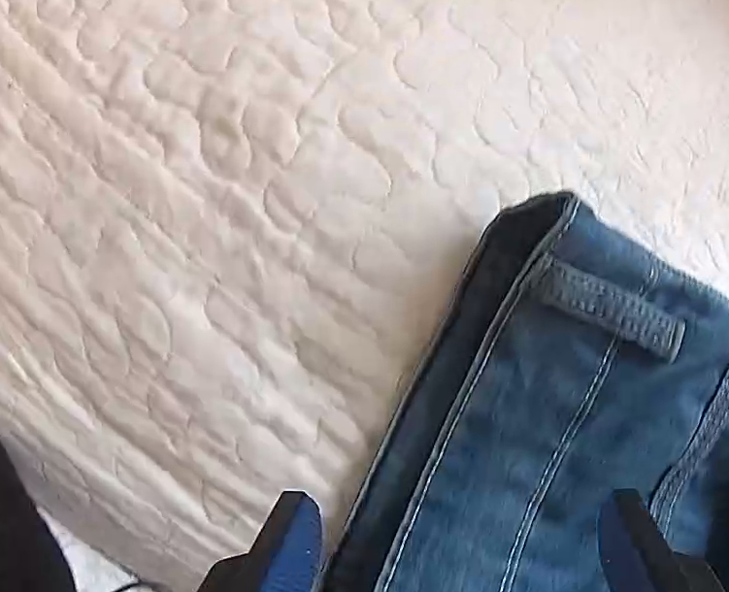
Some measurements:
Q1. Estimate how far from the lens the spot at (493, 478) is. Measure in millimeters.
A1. about 180 millimeters

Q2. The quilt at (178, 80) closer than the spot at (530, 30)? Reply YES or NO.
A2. YES

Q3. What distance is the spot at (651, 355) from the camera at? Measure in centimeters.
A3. about 18.6 centimeters

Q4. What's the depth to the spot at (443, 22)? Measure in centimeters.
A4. about 21.9 centimeters

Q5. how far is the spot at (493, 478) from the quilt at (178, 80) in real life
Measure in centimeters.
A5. about 16.7 centimeters

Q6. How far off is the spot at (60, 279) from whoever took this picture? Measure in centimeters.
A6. about 17.7 centimeters

